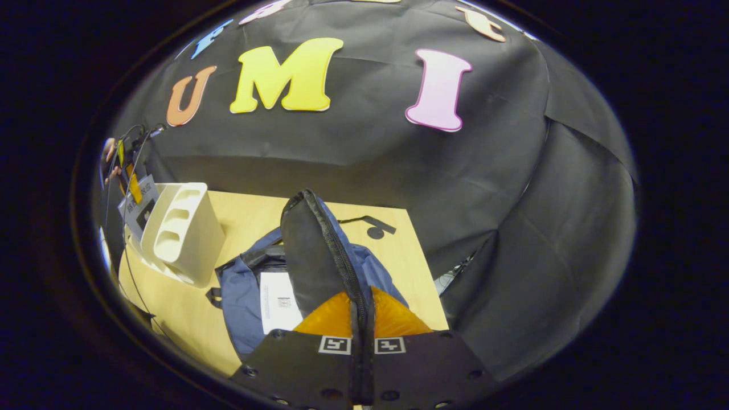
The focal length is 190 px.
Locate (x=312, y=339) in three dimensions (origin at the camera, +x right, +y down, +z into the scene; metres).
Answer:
(-0.022, 0.060, 0.068)

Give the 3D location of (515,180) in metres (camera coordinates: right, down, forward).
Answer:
(0.556, -0.175, 0.495)

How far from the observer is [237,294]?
12.50 inches

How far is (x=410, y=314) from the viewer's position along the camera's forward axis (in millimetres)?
99

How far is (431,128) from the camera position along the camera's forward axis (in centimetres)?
44.3

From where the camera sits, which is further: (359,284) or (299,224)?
(299,224)

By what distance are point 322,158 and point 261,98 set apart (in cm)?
32.5

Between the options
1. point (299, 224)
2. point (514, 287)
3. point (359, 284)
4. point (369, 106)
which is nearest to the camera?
point (359, 284)

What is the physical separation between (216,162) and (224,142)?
0.10 m

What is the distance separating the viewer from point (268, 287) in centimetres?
34.1

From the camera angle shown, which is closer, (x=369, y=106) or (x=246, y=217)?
(x=369, y=106)

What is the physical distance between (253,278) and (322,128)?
1.610ft

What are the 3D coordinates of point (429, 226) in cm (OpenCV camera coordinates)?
(27.7, 1.8, 73.4)

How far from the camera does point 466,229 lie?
70.3 cm

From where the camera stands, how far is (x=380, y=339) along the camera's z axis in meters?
0.07

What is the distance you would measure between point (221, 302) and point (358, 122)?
0.63 meters

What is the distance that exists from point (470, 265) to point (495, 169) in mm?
560

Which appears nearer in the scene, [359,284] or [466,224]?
[359,284]

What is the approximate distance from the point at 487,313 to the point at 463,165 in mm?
728

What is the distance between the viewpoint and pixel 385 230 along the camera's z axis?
62.7 cm

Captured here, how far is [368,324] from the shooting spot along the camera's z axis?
3.55 inches

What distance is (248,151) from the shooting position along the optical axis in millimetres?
532

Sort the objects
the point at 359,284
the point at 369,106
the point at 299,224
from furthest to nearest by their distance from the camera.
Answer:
the point at 369,106
the point at 299,224
the point at 359,284
